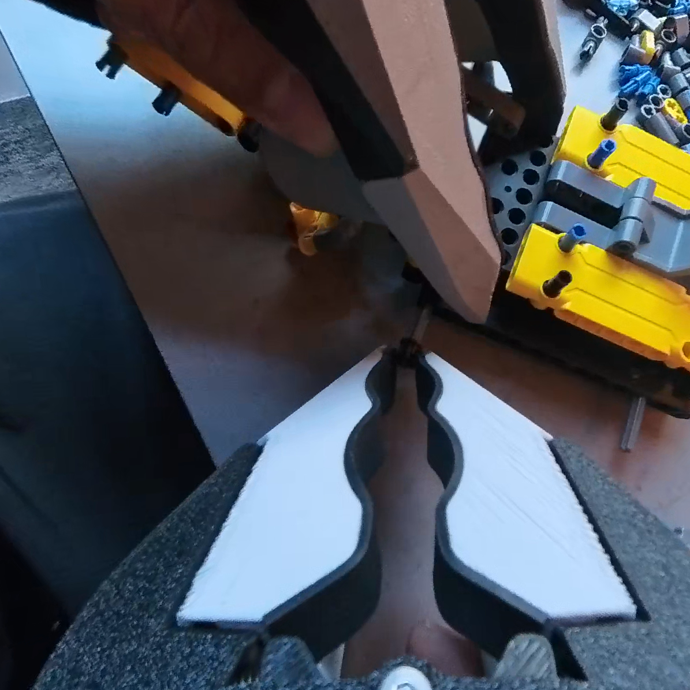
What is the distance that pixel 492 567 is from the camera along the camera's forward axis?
0.211 ft

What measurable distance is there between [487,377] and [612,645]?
111mm

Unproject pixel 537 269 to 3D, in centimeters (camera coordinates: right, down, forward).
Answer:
(5.9, -2.2, 13.6)

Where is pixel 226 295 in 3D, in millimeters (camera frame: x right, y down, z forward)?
(-37, -15, 164)

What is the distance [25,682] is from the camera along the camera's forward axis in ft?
0.599

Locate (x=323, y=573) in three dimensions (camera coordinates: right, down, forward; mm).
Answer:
(-3, 34, 66)

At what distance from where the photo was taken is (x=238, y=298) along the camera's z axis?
0.537ft

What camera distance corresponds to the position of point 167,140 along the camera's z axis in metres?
0.182

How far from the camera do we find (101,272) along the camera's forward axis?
0.860ft

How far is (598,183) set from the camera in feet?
0.479

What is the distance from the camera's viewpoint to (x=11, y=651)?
18.5 cm

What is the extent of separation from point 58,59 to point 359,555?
0.664 feet

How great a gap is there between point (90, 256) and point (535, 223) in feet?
0.732

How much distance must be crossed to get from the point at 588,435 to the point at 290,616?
13.2 cm

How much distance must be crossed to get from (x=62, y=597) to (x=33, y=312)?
13.3 centimetres

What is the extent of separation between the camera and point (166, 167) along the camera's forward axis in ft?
0.585

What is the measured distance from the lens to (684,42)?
0.211 m
